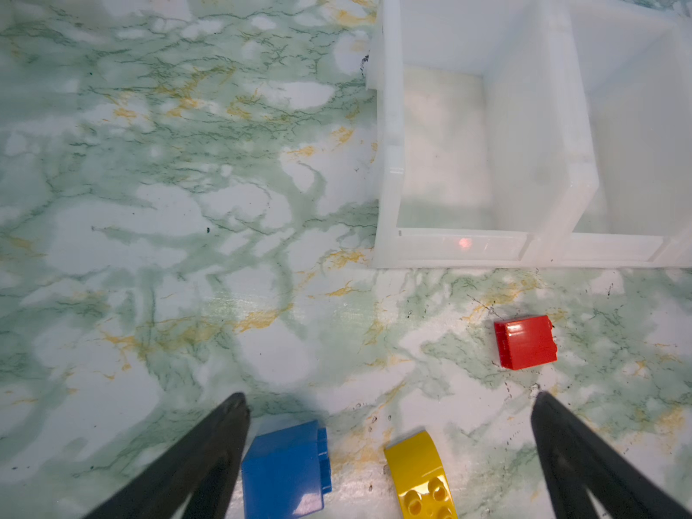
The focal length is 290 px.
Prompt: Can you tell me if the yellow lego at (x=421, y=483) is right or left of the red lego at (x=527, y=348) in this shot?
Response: left

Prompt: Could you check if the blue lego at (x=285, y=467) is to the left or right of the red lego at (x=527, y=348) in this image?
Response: left

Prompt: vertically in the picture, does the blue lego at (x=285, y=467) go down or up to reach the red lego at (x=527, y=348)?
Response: up

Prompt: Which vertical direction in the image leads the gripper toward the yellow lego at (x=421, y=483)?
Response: down

